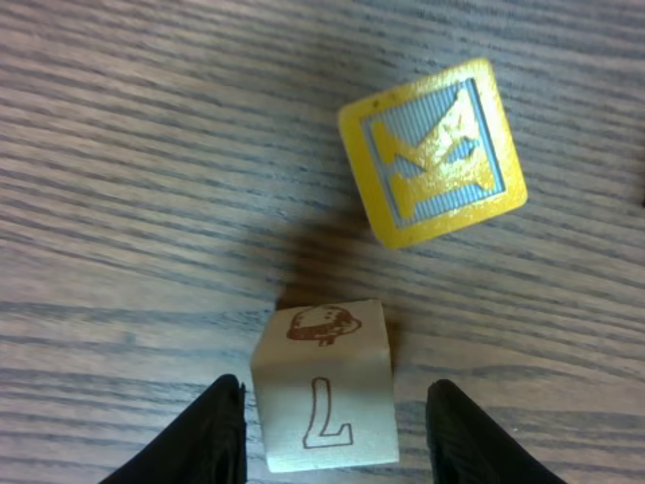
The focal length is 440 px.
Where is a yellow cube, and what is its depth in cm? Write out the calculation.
Position in the image: (426, 136)
Endpoints: (356, 181), (508, 130)
Size in pixels = sqrt((508 - 356)^2 + (181 - 130)^2) = 160 px
Real size: about 3.0 cm
Distance from the camera = focal length * real size / size in pixels = 440 * 3.0 / 160 = 8.2 cm
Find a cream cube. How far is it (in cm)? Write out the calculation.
Position in the image: (321, 369)
Endpoints: (255, 394), (391, 380)
Size in pixels = sqrt((391 - 255)^2 + (394 - 380)^2) = 137 px
Real size: about 2.8 cm
Distance from the camera = focal length * real size / size in pixels = 440 * 2.8 / 137 = 9.0 cm
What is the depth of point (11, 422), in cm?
13.1
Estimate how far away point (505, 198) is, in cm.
8.4
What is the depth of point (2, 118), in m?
0.111
